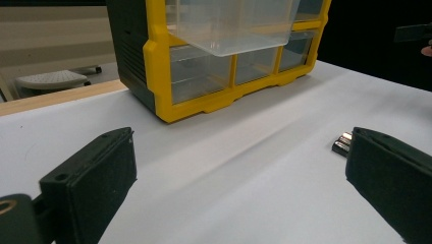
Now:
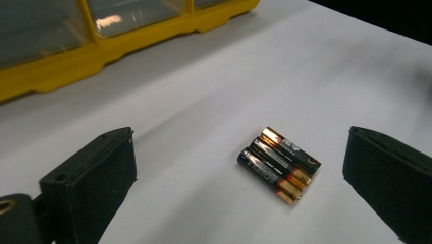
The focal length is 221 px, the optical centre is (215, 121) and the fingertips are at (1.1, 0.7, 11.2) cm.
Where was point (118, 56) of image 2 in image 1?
[240, 96]
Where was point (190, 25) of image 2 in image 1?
[274, 81]
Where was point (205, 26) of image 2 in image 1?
[283, 82]
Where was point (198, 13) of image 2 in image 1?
[279, 74]
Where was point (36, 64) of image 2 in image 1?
[205, 97]
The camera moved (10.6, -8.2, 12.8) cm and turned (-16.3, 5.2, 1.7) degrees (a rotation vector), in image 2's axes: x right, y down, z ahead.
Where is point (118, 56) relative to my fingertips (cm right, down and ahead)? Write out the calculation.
Same point in image 1: (240, 96)
Lens distortion: small
Corrected for the turn = (240, 96) rotated by (16.3, -5.2, -1.7) degrees = (219, 28)
Disparity in x = 219 - 118 = 101 px
Pixels from centre = 219 - 215 = 4 px
Depth = (focal length * move right - pixels from centre * move ahead) / disparity = (221 * 10.6 - 4 * 12.8) / 101 = (2342.6 - 51.2) / 101 = 2291.4 / 101 = 22.7 cm
Right of the camera = (x - centre x) * depth / focal length = (118 - 215) * 22.7 / 221 = -10.0 cm
Down from the camera = (y - centre y) * depth / focal length = (56 - 121) * 22.7 / 221 = -6.7 cm
Offset = (right, down, depth) - fingertips = (-10.0, -6.7, 22.7) - (1.1, 0.7, 11.2) = (-11.1, -7.4, 11.5) cm
Between the fingers? no
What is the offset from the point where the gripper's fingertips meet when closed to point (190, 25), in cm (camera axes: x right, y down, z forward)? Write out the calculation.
Same point in image 1: (274, 81)
Lens distortion: small
Corrected for the turn = (274, 81) rotated by (16.3, -5.2, -1.7) degrees = (255, 10)
Disparity in x = 255 - 190 = 65 px
Pixels from centre = 255 - 215 = 40 px
Depth = (focal length * move right - pixels from centre * move ahead) / disparity = (221 * 10.6 - 40 * 12.8) / 65 = (2342.6 - 512) / 65 = 1830.6 / 65 = 28.2 cm
Right of the camera = (x - centre x) * depth / focal length = (190 - 215) * 28.2 / 221 = -3.2 cm
Down from the camera = (y - centre y) * depth / focal length = (25 - 121) * 28.2 / 221 = -12.2 cm
Offset = (right, down, depth) - fingertips = (-3.2, -12.2, 28.2) - (1.1, 0.7, 11.2) = (-4.3, -12.9, 17.0) cm
Between the fingers? no
